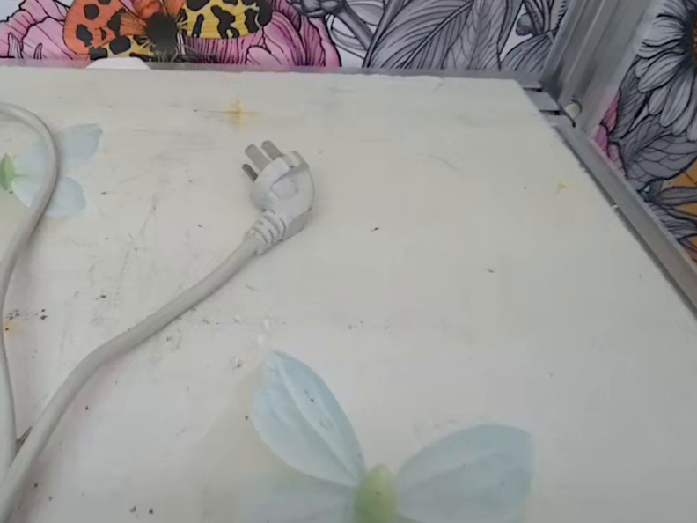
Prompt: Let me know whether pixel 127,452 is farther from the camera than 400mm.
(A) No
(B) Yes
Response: (A) No

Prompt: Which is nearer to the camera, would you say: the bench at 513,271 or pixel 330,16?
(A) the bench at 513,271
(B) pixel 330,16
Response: (A) the bench at 513,271

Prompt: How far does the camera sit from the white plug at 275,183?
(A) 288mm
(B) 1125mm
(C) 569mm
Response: (A) 288mm

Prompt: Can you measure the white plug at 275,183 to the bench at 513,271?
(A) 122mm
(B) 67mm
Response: (A) 122mm

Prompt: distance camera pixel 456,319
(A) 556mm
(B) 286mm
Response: (B) 286mm

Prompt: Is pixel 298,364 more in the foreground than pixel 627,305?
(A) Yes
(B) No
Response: (A) Yes

